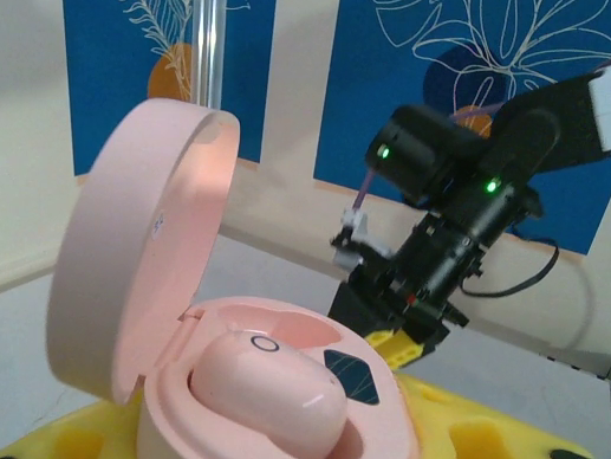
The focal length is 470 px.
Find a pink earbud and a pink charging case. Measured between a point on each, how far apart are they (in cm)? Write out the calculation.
Pink earbud: at (252, 379), depth ≈ 6.8 cm
Pink charging case: at (154, 201), depth ≈ 6.9 cm
Offset across the image ≈ 3.0 cm
Depth offset = 6.9 − 6.8 = 0.1 cm
Total distance = √(offset across the image² + depth offset²) = √(3.0² + 0.1²) = 3.0 cm
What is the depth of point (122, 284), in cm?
6.7
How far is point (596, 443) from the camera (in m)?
0.48
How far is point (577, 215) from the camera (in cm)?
61.2
